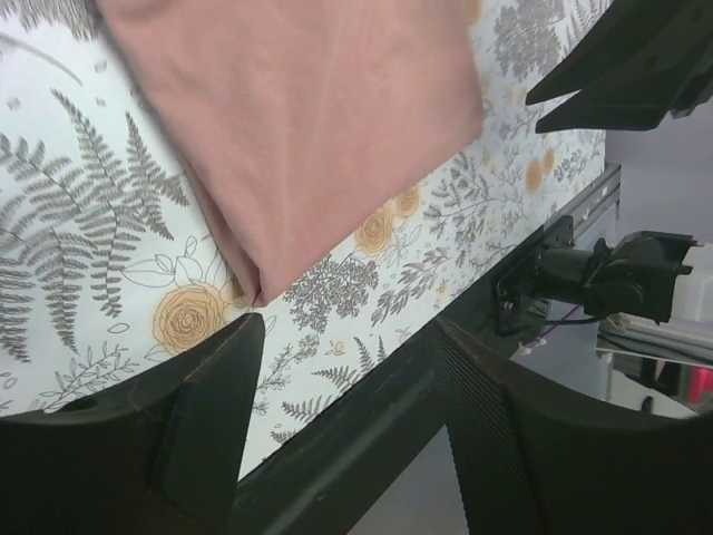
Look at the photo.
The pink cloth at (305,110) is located 16.1 cm from the end effector's fingertips.
